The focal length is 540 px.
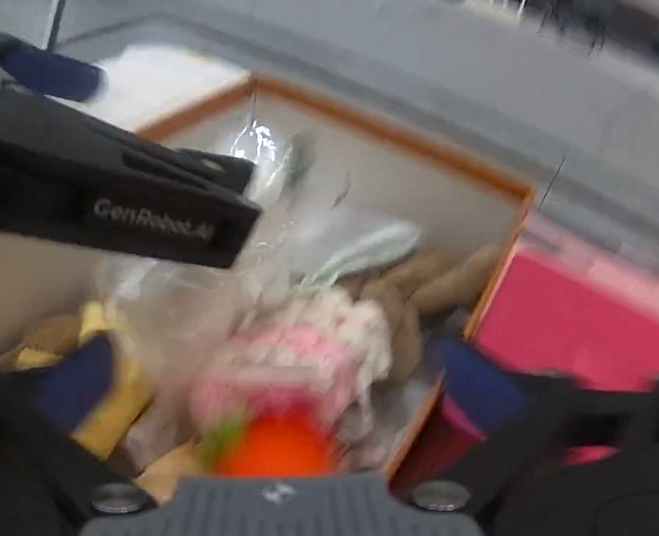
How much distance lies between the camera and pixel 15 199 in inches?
3.49

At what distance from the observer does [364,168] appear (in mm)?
366

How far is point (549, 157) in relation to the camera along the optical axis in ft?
4.825

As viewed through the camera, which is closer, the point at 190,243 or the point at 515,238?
the point at 190,243

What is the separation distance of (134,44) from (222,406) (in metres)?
1.717

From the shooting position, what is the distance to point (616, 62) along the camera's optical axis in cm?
135.5

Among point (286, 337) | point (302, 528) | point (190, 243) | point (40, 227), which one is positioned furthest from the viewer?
point (286, 337)

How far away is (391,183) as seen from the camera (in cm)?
36.1

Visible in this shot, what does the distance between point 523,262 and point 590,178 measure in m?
1.361

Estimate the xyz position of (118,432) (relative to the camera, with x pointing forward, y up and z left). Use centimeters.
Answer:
(23.3, -7.8, 9.5)

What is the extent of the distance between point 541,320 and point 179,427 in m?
0.166

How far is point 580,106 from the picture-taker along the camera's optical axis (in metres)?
1.431

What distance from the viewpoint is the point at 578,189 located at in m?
1.379

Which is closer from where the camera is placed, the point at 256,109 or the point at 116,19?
the point at 256,109

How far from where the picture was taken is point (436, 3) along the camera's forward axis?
1.505 m

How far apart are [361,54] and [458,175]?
153.8 cm

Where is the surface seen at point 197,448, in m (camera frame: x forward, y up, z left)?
(0.220, -0.077, 0.054)

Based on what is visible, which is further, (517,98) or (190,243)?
(517,98)

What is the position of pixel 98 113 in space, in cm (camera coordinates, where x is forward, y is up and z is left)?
(50.2, 15.2, 23.1)

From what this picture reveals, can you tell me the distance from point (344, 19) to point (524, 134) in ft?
2.293

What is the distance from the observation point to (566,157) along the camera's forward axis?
58.98 inches

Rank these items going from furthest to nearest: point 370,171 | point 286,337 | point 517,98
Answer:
point 517,98
point 370,171
point 286,337

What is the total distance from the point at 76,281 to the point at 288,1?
1741 mm
